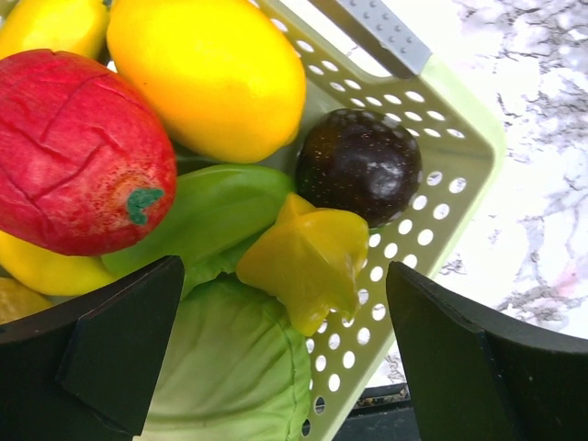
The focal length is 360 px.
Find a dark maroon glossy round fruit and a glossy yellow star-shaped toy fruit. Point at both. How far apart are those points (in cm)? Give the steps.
Dark maroon glossy round fruit: pixel (360, 165), depth ≈ 16.5 cm
Glossy yellow star-shaped toy fruit: pixel (307, 259), depth ≈ 15.6 cm
Difference across the image ≈ 4.9 cm
Depth difference = 16.5 - 15.6 = 0.9 cm
Straight-line distance = sqrt(difference across the image^2 + depth difference^2) = sqrt(4.9^2 + 0.9^2) = 5.0 cm
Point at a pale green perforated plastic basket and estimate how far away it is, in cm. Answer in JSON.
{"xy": [462, 142], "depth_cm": 16.9}
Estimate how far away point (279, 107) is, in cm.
14.4
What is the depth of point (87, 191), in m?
0.102
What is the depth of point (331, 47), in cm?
15.5
